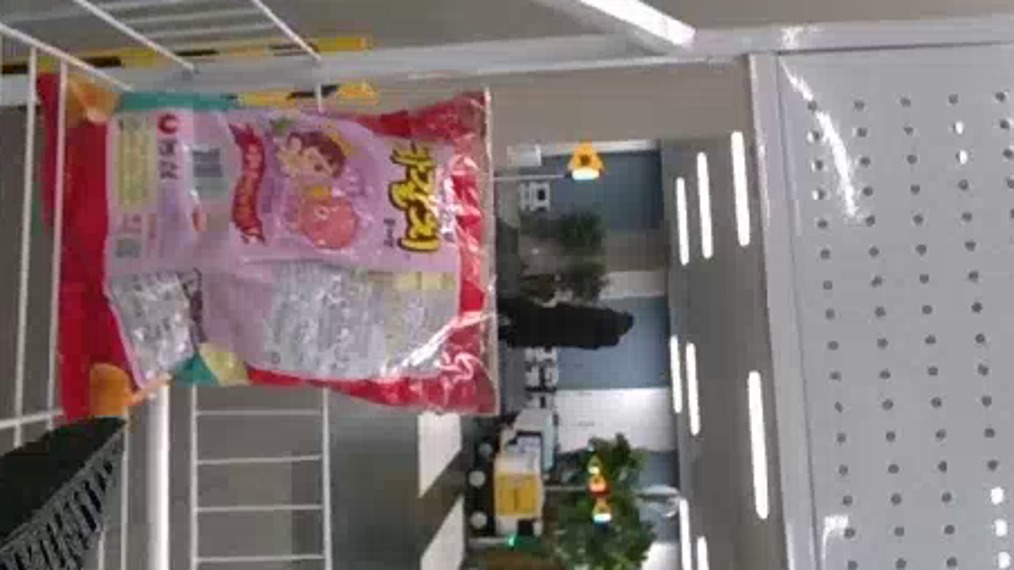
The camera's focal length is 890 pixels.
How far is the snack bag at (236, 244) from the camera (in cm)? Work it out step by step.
Physical size: about 21.1 cm
Edges: (61, 246), (489, 242)
Size in pixels = sqrt((489 - 61)^2 + (246 - 242)^2) = 428 px
Depth = focal length * physical size / size in pixels = 890 * 21.1 / 428 = 43.9 cm
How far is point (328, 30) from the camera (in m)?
1.605
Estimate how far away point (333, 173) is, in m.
0.441
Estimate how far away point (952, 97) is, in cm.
47.6
